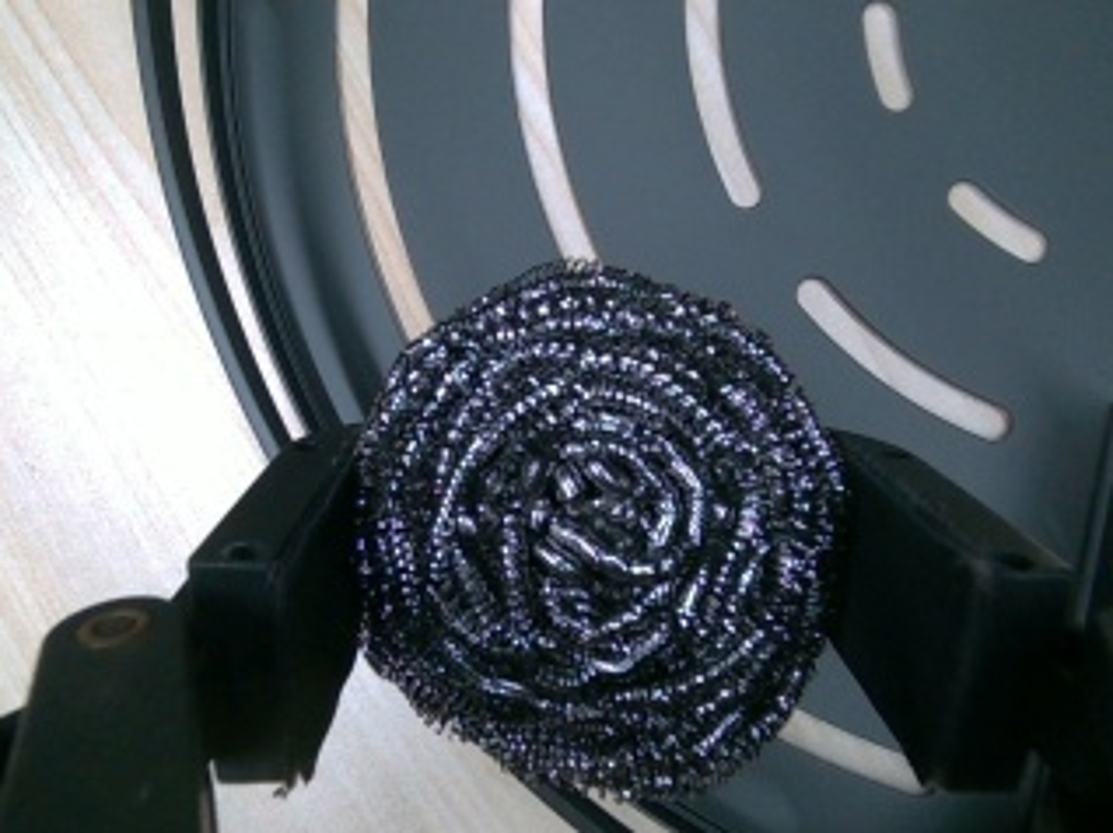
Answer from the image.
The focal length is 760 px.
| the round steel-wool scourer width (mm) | 51 |
